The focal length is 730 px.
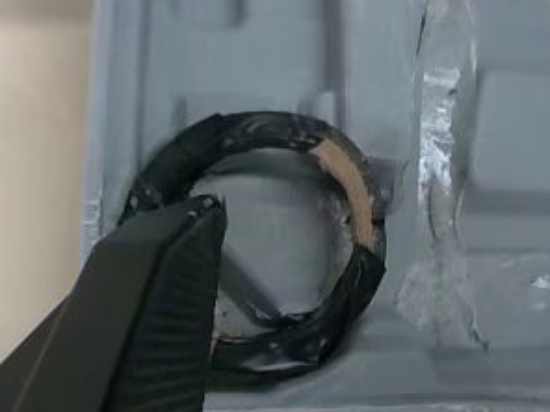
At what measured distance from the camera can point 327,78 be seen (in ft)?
0.465

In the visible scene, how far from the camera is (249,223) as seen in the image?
13.3 centimetres

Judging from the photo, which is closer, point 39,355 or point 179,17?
point 39,355

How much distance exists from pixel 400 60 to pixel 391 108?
10mm

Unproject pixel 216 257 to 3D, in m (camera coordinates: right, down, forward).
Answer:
(-0.008, 0.007, 0.110)

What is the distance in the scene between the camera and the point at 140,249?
81 millimetres

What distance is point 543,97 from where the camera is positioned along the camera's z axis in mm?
155

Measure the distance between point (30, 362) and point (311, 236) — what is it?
72mm

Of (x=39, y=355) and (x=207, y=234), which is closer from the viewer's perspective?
(x=39, y=355)

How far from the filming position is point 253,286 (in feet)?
0.431

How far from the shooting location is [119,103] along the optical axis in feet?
0.422

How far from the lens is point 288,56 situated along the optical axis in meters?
0.142

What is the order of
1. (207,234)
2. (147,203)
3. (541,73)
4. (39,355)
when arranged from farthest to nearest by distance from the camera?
(541,73) → (147,203) → (207,234) → (39,355)

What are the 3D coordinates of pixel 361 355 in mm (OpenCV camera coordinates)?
(15, 26, 129)

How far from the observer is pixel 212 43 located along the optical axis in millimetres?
140

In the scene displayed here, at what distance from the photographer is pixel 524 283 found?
0.483 ft

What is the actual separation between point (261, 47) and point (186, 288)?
2.71 inches

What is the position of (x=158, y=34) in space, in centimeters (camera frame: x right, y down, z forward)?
(-2.2, -3.2, 13.8)

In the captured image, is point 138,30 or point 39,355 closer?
point 39,355

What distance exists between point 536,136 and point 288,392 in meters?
0.076

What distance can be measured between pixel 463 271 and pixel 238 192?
1.90 inches

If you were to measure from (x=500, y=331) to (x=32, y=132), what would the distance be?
0.098m

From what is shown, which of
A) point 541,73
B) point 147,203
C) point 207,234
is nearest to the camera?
point 207,234
